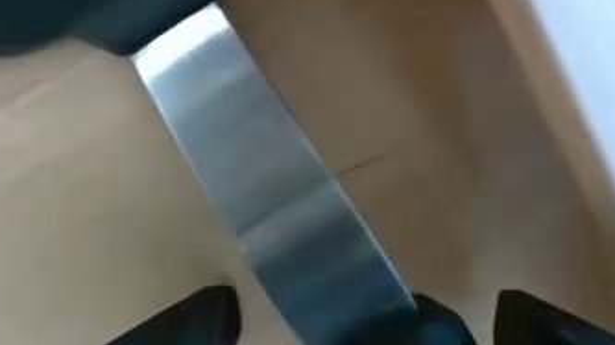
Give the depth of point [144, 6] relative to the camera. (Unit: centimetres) 8.4
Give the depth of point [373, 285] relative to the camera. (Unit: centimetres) 9.0
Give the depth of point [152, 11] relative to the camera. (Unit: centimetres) 8.4
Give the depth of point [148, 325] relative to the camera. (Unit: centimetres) 8.5
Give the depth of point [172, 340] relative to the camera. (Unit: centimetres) 8.0
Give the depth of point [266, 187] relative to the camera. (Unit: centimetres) 8.9
